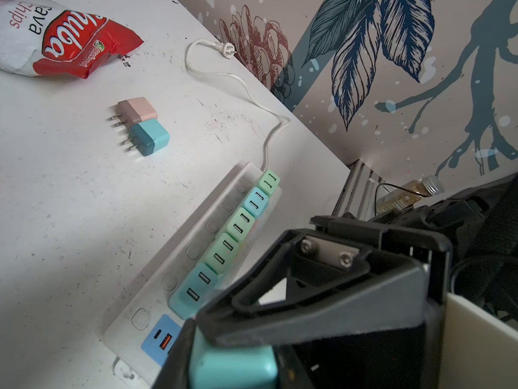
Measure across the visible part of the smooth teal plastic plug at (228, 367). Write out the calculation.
Actual size ≈ 2.6 cm
Edges: (188, 367), (276, 367)
Size in pixels = 276 - 188 = 88 px
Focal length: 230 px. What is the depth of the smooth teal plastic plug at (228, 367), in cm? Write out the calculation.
Depth = focal length * actual size / size in pixels = 230 * 2.6 / 88 = 6.8 cm
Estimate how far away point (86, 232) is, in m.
0.264
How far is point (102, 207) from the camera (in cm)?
28.4
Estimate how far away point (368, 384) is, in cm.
10.1
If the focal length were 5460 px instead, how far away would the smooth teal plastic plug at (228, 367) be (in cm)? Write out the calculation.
Depth = focal length * actual size / size in pixels = 5460 * 2.6 / 88 = 161.3 cm
